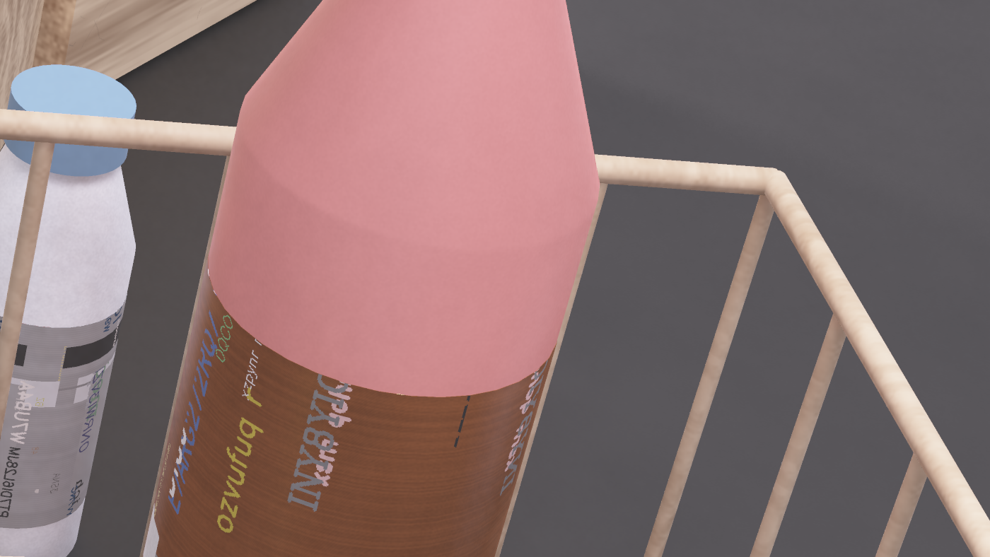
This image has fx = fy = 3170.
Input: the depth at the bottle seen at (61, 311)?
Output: About 76.3 centimetres from the camera.
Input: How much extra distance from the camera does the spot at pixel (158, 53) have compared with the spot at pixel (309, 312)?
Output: Just about 40.9 centimetres.
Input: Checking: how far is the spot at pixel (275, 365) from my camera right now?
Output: Roughly 64.4 centimetres.
